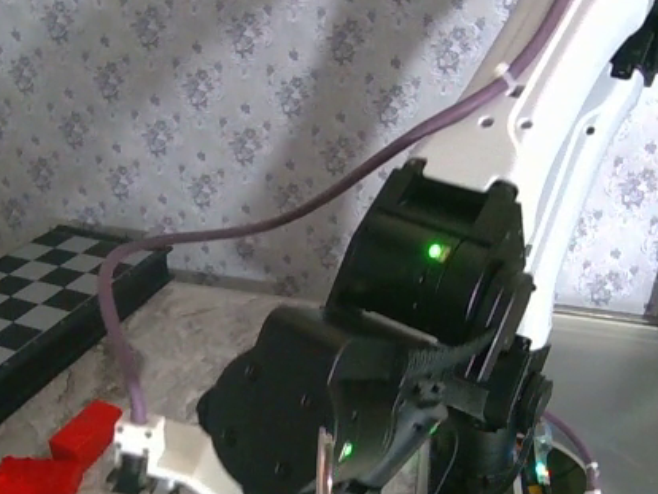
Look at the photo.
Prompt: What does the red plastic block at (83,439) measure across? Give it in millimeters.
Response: My estimate is 36 millimetres.

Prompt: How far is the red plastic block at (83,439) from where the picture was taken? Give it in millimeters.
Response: Estimated at 516 millimetres.

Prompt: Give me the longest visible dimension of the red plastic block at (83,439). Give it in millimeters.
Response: 62 millimetres, roughly.

